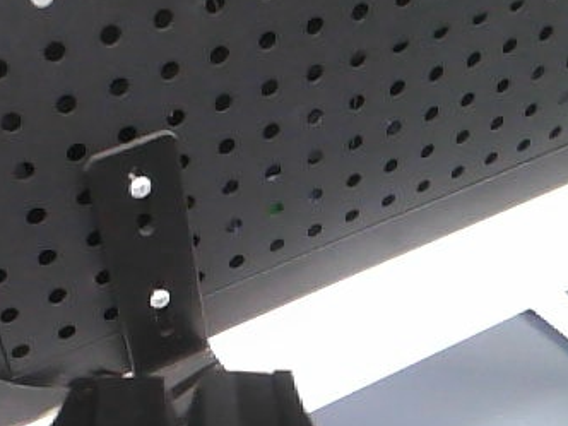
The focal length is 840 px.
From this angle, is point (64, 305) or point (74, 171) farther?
point (64, 305)

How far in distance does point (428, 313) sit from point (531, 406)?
1.113 meters

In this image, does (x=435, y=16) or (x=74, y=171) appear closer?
(x=74, y=171)

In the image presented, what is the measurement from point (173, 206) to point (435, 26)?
10.3cm

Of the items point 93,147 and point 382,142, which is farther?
point 382,142

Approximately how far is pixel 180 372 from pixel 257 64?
0.112m

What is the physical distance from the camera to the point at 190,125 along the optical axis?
25.3 cm

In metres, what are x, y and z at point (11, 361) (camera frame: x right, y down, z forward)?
(-0.087, 0.048, 0.262)

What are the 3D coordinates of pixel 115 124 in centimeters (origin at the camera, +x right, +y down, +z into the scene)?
(-4.8, -2.6, 23.9)

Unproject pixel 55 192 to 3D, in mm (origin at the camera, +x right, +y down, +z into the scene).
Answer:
(-66, -6, 240)

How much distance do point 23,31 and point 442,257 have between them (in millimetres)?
196

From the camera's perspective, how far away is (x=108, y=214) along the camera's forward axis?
25.0cm

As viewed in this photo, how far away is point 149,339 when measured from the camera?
286 mm

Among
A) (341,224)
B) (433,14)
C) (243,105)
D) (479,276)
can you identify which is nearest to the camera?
(243,105)

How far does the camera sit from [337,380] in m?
0.315

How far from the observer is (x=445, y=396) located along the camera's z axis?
4.533ft

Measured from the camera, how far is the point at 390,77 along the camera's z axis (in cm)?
28.5

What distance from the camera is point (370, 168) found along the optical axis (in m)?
0.303

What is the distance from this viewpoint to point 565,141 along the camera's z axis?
1.164ft

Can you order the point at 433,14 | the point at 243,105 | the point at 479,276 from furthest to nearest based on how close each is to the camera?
the point at 479,276
the point at 433,14
the point at 243,105

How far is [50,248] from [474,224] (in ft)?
0.593

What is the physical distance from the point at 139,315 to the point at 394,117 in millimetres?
110

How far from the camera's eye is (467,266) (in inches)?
13.54
